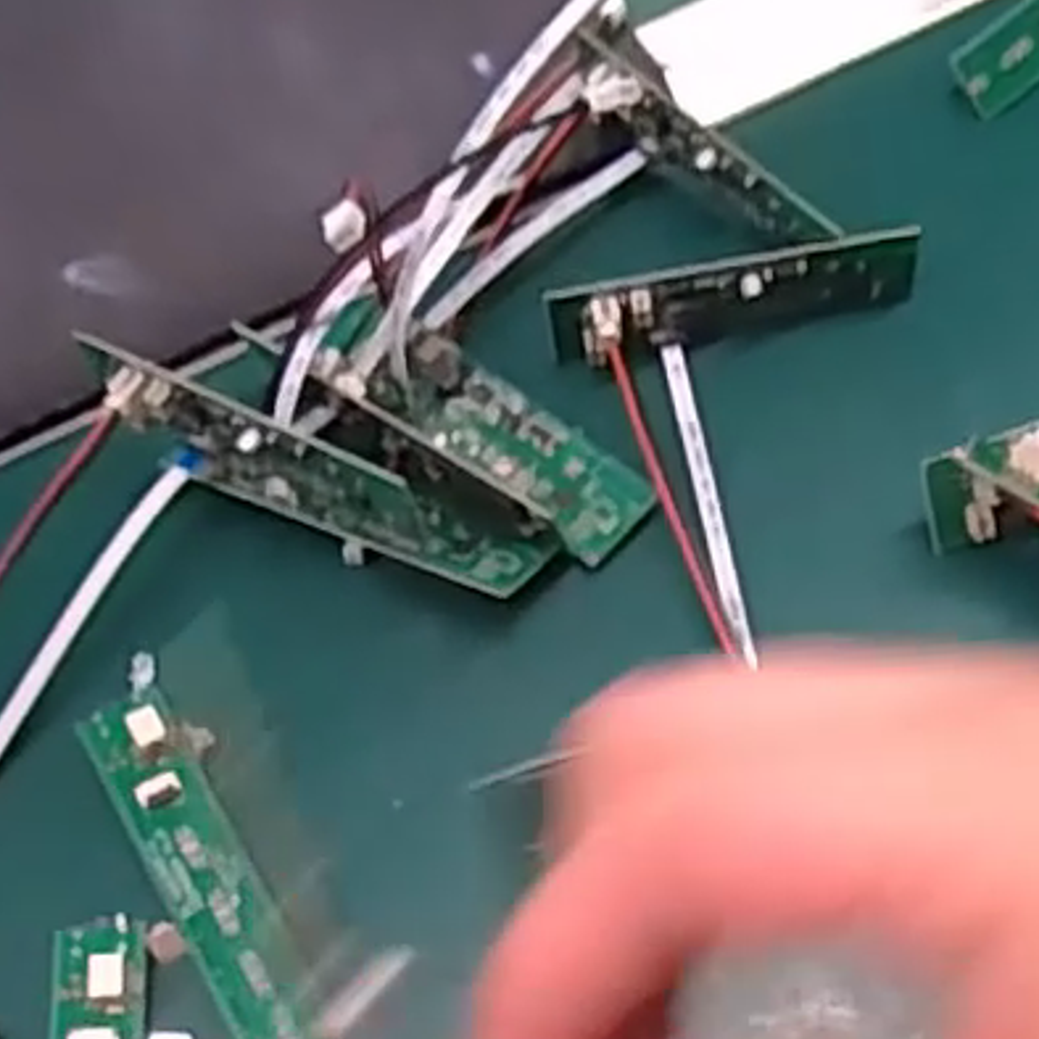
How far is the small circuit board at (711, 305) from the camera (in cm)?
35.9
